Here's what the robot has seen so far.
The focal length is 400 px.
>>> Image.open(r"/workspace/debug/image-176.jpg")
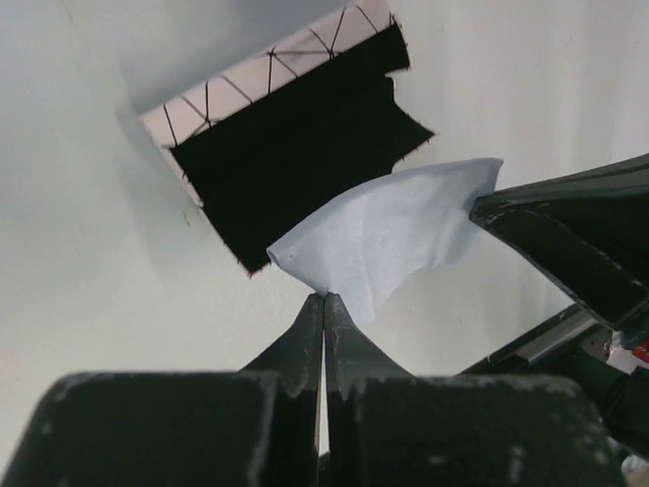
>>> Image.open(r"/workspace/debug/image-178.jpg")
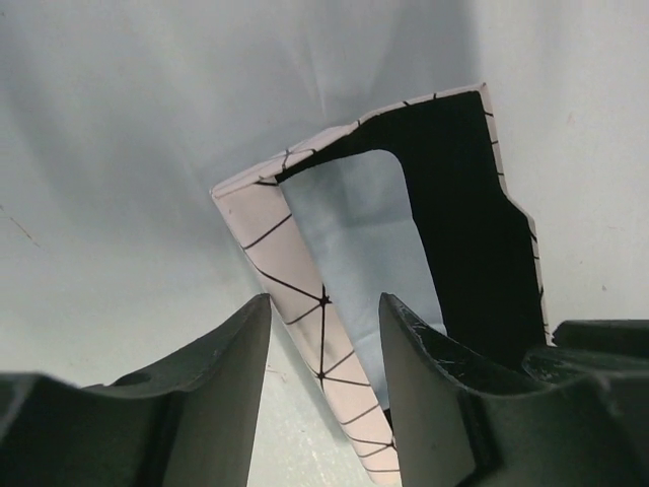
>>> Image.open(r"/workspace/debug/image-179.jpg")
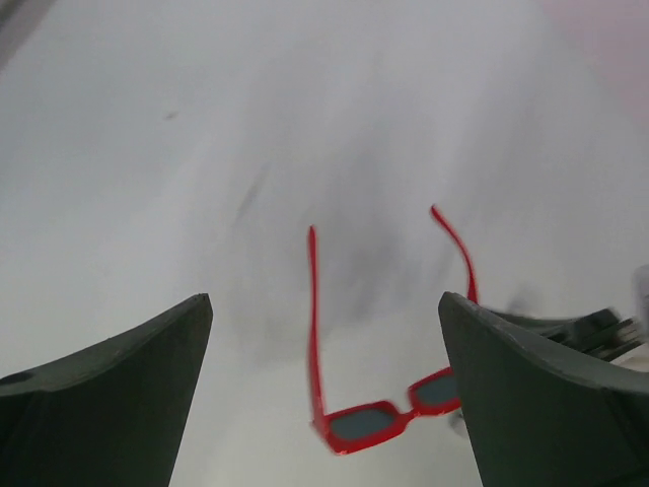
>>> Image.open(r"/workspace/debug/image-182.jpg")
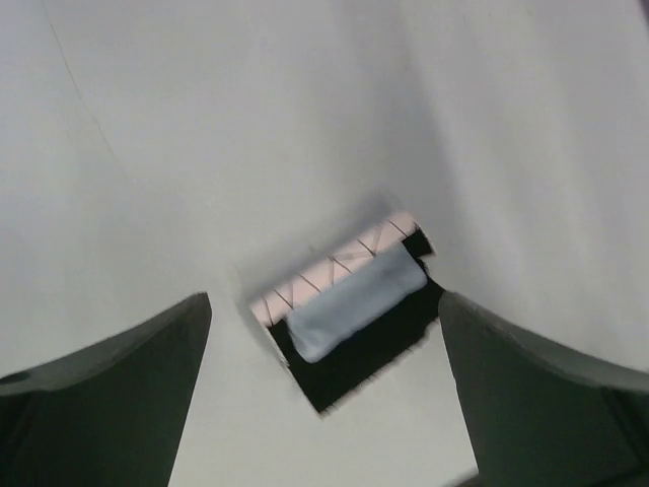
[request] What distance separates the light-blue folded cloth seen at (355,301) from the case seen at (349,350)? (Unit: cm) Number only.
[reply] 4.4
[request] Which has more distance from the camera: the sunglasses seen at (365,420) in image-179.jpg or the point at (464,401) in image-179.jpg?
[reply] sunglasses seen at (365,420) in image-179.jpg
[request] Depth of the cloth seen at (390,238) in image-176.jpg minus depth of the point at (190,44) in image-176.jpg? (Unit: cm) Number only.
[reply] -5.1
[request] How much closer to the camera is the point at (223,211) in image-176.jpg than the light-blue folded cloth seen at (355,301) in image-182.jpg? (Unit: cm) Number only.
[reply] 11.8
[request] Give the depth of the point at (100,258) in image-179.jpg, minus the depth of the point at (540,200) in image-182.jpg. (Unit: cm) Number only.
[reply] -13.7
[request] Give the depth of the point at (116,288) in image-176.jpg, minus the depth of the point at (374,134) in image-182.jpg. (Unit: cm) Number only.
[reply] -15.5
